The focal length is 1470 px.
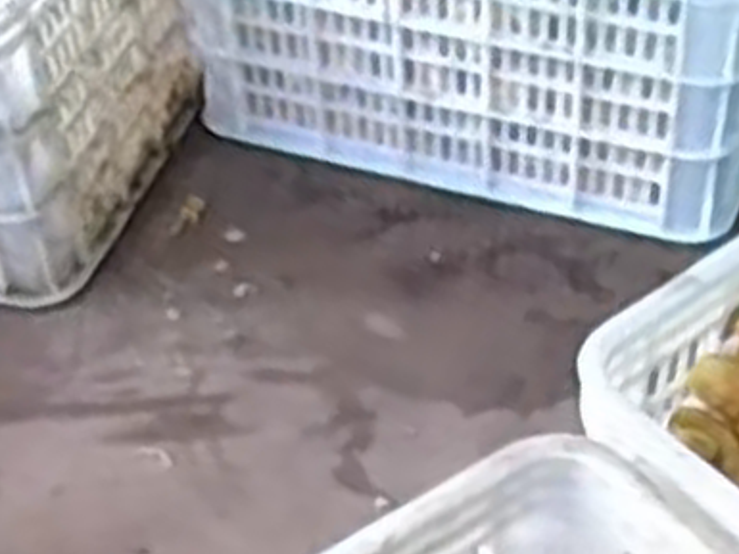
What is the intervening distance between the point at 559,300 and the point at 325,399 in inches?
8.53

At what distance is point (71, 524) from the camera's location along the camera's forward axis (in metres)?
1.111

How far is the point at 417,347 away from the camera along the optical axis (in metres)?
1.223

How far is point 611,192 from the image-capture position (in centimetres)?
130.4

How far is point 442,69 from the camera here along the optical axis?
4.257 ft

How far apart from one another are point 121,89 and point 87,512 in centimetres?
41.9

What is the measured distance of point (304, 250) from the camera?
132.6 centimetres

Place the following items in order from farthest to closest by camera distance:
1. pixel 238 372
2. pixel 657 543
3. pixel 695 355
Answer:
pixel 238 372 → pixel 695 355 → pixel 657 543

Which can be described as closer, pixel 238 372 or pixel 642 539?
pixel 642 539

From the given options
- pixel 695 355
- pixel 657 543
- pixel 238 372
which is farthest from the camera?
pixel 238 372

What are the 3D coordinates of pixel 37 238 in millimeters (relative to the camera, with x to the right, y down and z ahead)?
(-276, -32, 1242)

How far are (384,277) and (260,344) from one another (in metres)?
0.131

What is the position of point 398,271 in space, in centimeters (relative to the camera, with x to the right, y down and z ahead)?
(2.6, -0.5, 129.2)

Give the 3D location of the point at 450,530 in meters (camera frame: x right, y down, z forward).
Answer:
(0.040, 0.127, 0.731)

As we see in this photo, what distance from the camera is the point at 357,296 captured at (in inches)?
50.20

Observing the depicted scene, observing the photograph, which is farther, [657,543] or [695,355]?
[695,355]

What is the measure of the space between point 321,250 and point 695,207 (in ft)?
1.098

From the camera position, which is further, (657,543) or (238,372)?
(238,372)

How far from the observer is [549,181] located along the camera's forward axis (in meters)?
1.326

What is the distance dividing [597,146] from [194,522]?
47.9 cm

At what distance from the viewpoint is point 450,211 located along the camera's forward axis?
1379 millimetres

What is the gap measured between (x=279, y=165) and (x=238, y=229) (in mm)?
76

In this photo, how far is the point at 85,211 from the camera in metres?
1.307
